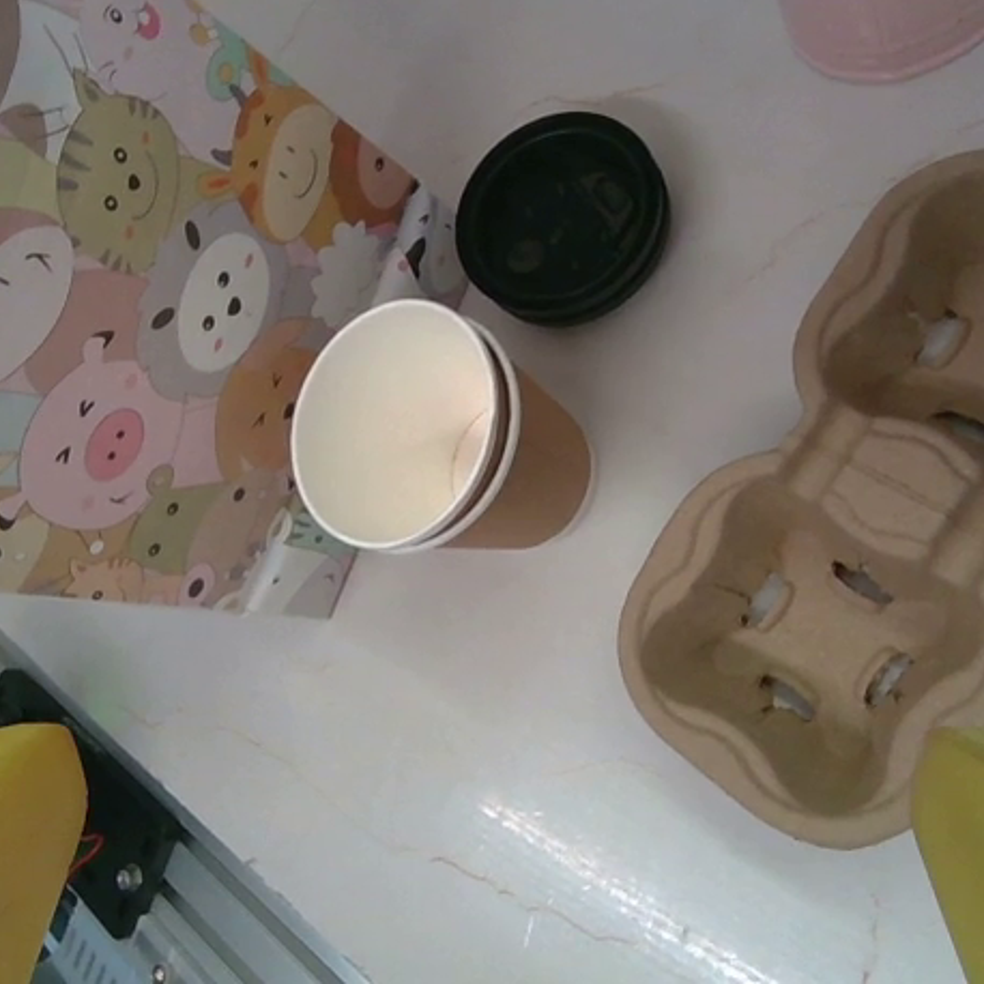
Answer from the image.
Query: If a horizontal line sweeps up the photo from its bottom edge, which would it touch first, the black lid or the cup? Return JSON.
Result: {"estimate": "the cup"}
Query: Cropping away the upper part of the picture bit by bit, which of the black lid or the cup is the last to remain? Return JSON.
Result: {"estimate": "the cup"}
